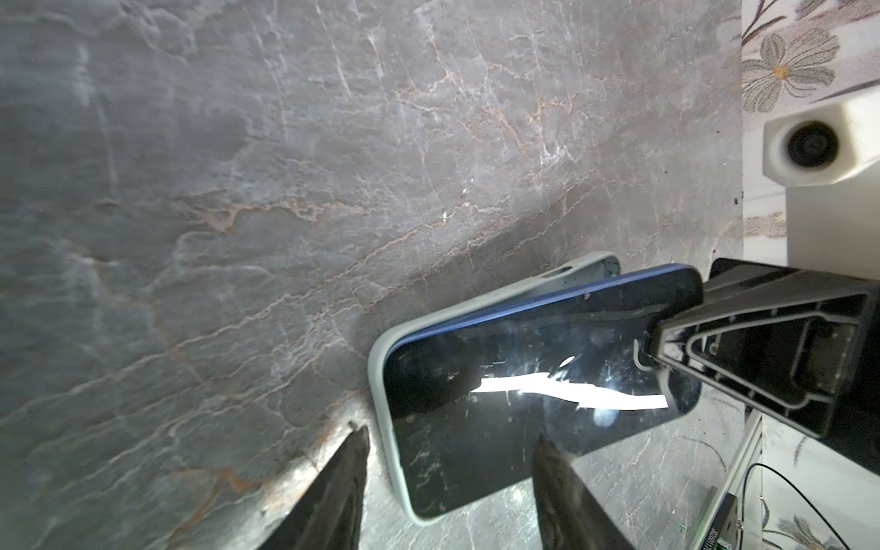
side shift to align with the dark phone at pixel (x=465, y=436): right 0.7 cm
